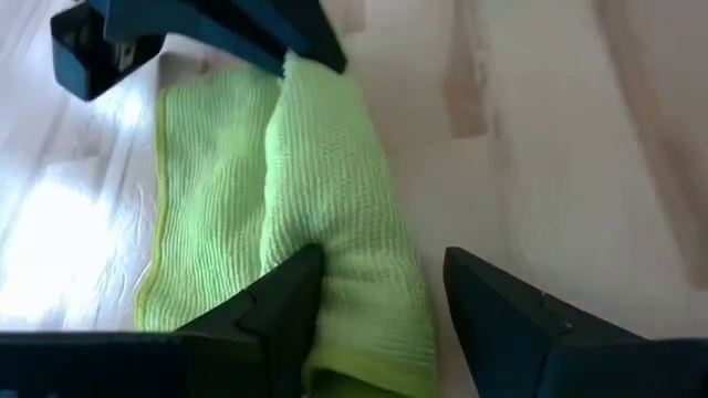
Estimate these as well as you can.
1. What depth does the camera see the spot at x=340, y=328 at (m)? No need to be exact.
0.10
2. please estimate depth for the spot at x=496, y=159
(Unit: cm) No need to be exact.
13
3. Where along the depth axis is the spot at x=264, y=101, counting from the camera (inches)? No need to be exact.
6
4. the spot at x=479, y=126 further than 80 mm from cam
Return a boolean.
True
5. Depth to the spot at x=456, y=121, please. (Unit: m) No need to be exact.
0.14
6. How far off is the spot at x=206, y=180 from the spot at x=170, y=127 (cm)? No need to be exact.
4
